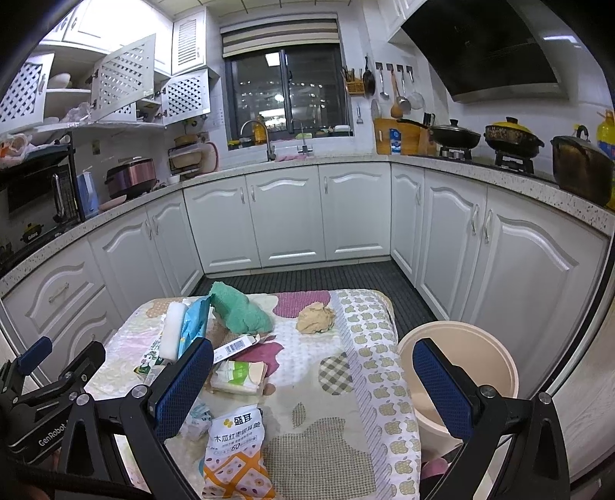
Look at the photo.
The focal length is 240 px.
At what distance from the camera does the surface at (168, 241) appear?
Somewhere near 120.6 centimetres.
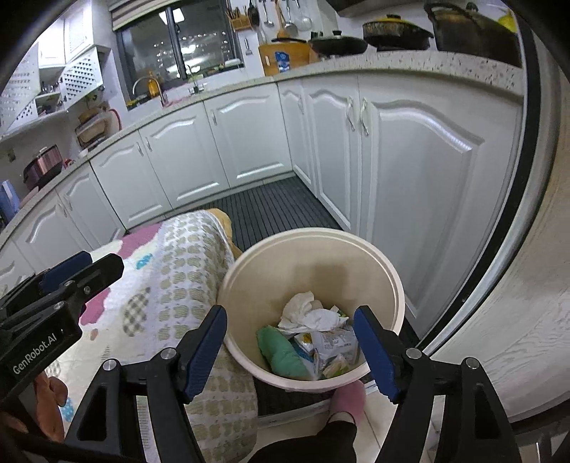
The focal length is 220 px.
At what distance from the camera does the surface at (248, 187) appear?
Somewhere near 150.9 centimetres.
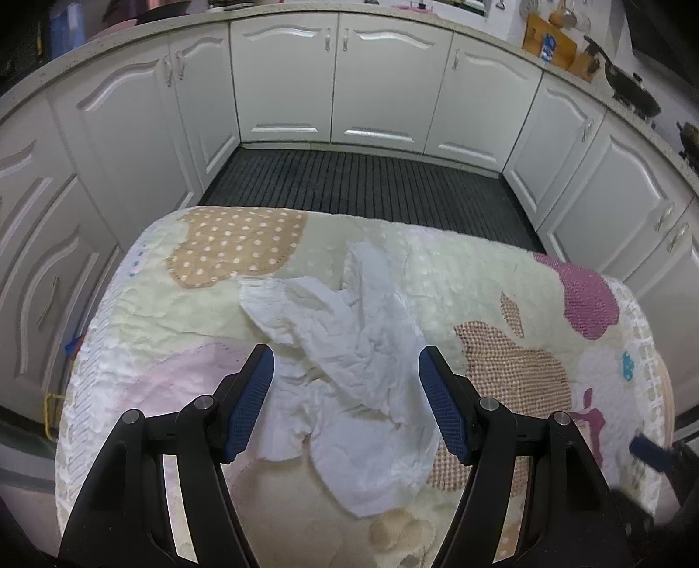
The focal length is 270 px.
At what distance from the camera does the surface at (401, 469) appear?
Somewhere near 10.4 centimetres.
